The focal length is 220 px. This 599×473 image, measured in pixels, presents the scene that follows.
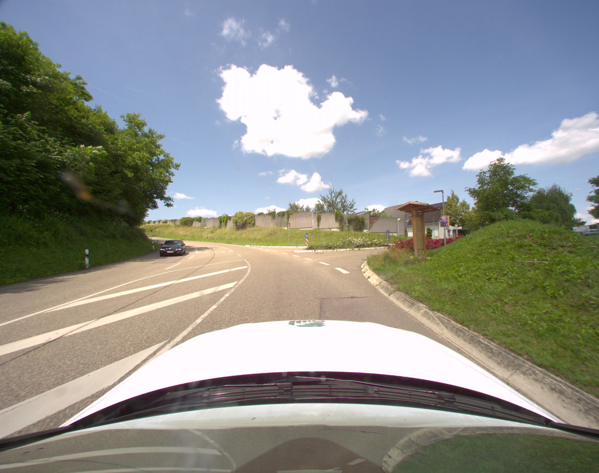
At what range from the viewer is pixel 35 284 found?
334 inches

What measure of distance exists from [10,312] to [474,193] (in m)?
26.7

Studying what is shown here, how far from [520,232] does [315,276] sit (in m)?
6.48

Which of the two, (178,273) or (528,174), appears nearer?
(178,273)

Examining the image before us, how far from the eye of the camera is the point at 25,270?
979 cm

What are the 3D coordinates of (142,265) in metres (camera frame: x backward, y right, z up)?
(-13.54, -9.73, -1.84)

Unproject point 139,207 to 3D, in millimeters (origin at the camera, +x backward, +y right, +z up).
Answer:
(-27768, -20339, 3372)

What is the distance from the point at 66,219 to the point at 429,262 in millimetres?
21453

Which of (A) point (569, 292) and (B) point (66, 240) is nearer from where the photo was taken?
(A) point (569, 292)

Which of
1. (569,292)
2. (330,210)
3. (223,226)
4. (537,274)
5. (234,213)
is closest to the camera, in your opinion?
(569,292)

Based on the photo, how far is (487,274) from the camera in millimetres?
5242

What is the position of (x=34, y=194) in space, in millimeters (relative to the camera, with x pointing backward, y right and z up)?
(-11625, -13978, 2078)

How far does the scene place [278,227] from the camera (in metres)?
43.5

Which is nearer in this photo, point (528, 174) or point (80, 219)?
point (80, 219)

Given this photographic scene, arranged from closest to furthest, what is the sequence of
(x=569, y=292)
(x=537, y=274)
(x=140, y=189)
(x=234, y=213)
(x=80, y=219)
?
(x=569, y=292), (x=537, y=274), (x=80, y=219), (x=140, y=189), (x=234, y=213)

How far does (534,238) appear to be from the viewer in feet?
20.7

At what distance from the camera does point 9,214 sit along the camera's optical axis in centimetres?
1157

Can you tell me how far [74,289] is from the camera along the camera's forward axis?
7.32 meters

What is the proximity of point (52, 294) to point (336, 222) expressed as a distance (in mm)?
34714

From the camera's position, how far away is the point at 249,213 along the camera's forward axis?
53586 mm

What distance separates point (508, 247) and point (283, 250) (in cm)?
1996

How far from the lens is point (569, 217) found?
177 ft

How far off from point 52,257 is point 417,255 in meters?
18.0
